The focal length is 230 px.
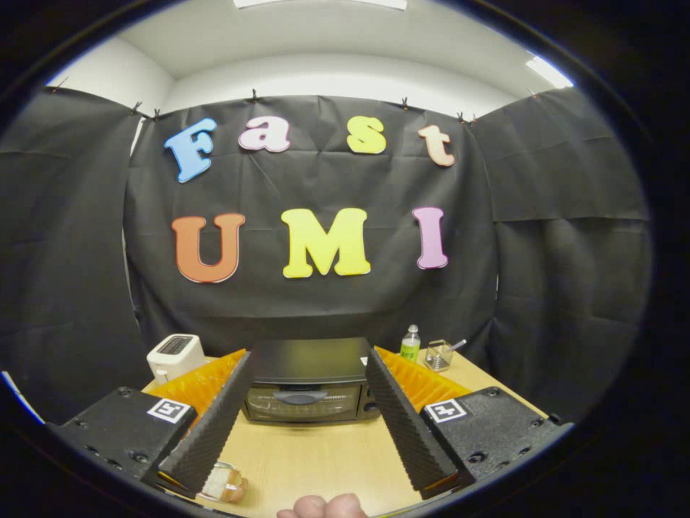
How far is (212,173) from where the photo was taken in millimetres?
803

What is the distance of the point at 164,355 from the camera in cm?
44.0

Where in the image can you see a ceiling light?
[547, 70]

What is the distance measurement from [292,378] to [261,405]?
4.34 inches

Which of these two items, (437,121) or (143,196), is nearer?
(143,196)

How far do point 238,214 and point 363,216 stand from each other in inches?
19.98

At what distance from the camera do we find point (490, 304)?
3.329 feet

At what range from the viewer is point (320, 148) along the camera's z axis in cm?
92.0

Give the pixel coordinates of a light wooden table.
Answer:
[313,460]

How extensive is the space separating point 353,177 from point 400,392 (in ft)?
3.209

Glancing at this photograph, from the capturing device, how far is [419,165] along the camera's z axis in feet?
3.251

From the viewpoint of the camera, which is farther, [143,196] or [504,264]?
[504,264]

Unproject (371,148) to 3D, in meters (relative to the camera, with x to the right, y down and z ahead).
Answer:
(0.140, -0.590, 0.966)

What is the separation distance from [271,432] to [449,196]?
1.213 m

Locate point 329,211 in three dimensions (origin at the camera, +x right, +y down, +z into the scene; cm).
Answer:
(-5.9, -22.2, 92.0)

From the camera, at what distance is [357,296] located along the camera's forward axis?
910 millimetres

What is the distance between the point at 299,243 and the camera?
34.86 inches

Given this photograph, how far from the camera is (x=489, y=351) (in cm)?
99.1
